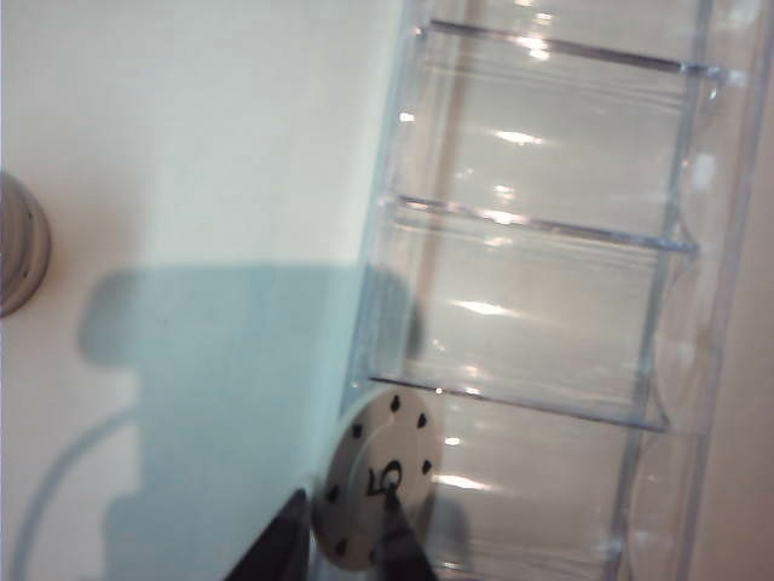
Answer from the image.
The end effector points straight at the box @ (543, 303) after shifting 1.8 inches to the right and 0.4 inches up.
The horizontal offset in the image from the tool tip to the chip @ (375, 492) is 0.2 inches to the right.
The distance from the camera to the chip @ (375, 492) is 4.4 inches.
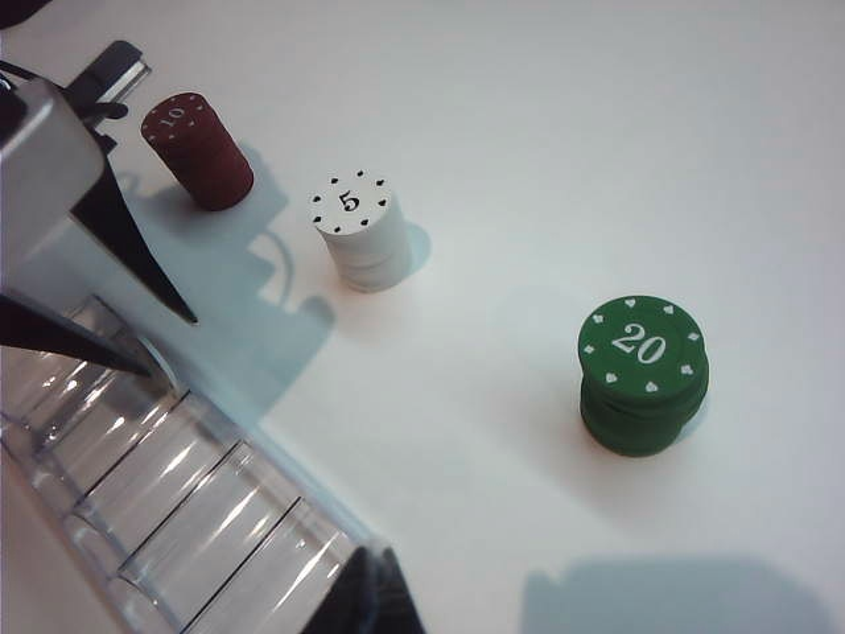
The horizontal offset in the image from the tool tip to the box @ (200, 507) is 3.6 inches to the left.
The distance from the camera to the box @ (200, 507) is 10.2 inches.
